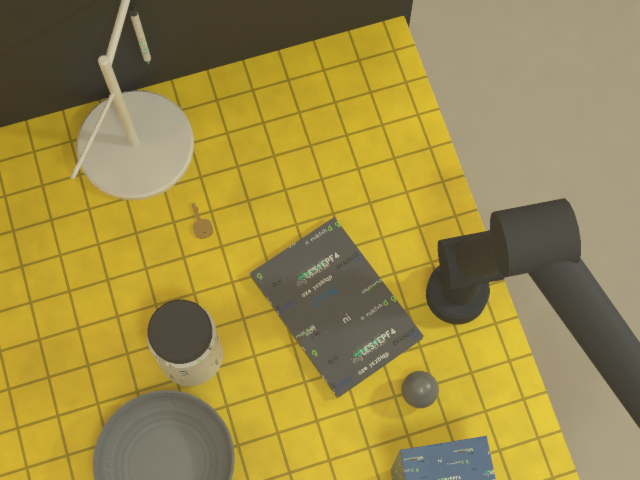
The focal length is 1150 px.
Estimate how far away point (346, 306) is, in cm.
146.1
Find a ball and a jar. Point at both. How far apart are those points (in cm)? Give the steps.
Ball: at (420, 389), depth ≈ 139.5 cm
Jar: at (185, 342), depth ≈ 132.4 cm
Offset across the image ≈ 28.4 cm
Depth offset = 139.5 - 132.4 = 7.1 cm
Distance = sqrt(offset across the image^2 + depth offset^2) = sqrt(28.4^2 + 7.1^2) = 29.3 cm
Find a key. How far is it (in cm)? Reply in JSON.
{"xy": [201, 225], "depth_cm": 150.6}
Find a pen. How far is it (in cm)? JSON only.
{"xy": [139, 33], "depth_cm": 141.6}
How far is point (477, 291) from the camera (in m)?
1.415
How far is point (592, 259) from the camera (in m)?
2.431
